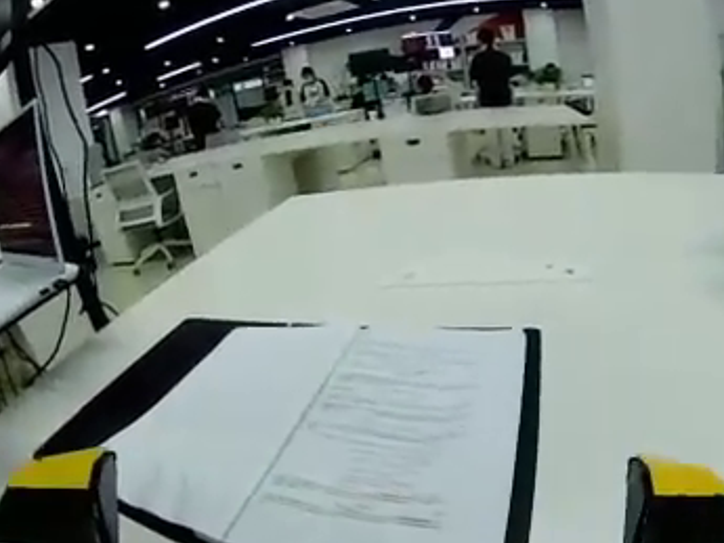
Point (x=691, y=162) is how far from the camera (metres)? 2.18 m
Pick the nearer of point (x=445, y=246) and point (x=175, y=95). Point (x=445, y=246)
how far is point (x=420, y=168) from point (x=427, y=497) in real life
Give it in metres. 2.27 m
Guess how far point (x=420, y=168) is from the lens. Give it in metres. 2.41 m
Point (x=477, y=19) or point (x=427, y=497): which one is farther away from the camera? Point (x=477, y=19)
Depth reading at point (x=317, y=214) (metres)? 1.04 m
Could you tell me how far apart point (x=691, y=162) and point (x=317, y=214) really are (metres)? 2.53 m
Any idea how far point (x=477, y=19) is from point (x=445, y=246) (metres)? 6.18 m
